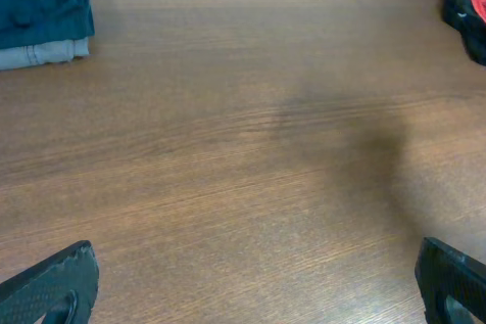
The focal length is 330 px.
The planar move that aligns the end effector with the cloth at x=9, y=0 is 289 mm to the left and 51 mm up.
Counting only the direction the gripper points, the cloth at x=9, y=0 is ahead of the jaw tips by 341 mm.
